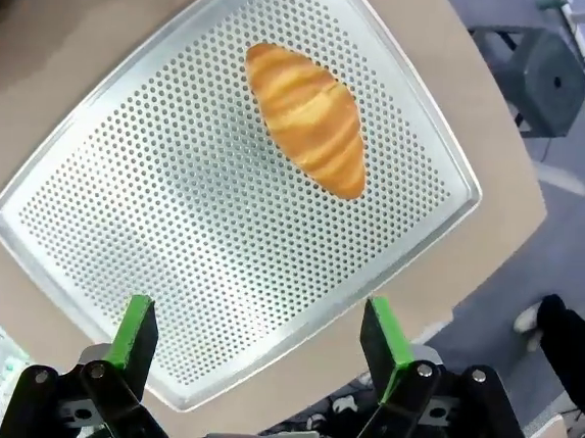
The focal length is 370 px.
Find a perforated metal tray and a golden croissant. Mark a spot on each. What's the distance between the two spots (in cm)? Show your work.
Perforated metal tray: at (187, 253), depth: about 33.2 cm
Golden croissant: at (308, 119), depth: about 25.8 cm
Difference across the image: about 14.7 cm
Depth difference = 33.2 - 25.8 = 7.4 cm
Total distance = sqrt(difference across the image^2 + depth difference^2) = sqrt(14.7^2 + 7.4^2) = 16.5 cm
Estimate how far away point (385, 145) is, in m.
0.316
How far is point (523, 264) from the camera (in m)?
1.392
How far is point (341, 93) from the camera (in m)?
0.263
